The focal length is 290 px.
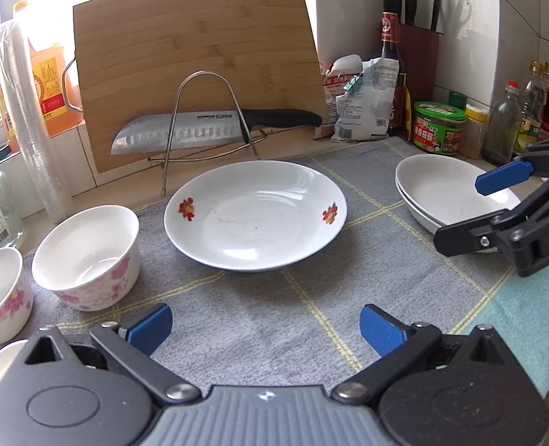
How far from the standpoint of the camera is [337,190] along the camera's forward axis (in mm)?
298

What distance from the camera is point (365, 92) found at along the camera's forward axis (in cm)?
44.3

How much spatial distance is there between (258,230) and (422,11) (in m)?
0.589

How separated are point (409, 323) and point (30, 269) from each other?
40.6 cm

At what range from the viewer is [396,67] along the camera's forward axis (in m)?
0.424

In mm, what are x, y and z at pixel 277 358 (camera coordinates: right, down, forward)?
(3, 95, 188)

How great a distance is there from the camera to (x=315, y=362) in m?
0.185

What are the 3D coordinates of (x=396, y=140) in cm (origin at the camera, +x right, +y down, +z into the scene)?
(21.2, -14.6, 46.1)

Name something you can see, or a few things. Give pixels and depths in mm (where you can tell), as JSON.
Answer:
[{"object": "single plate", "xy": [256, 215], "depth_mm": 313}, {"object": "wire rack", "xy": [171, 128]}, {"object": "grey checked cloth", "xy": [269, 326], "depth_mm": 209}, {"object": "leaning wooden cutting board", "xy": [199, 50], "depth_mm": 332}]

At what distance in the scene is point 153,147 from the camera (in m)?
0.340

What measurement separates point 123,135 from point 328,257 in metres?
0.280

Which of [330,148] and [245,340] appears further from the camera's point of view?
[330,148]

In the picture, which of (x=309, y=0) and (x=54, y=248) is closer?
(x=54, y=248)

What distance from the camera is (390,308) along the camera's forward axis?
0.710 ft

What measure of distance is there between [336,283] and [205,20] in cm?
37.1

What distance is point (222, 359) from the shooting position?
0.187 meters

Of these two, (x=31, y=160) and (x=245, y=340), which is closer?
(x=245, y=340)

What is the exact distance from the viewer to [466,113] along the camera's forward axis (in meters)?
0.430
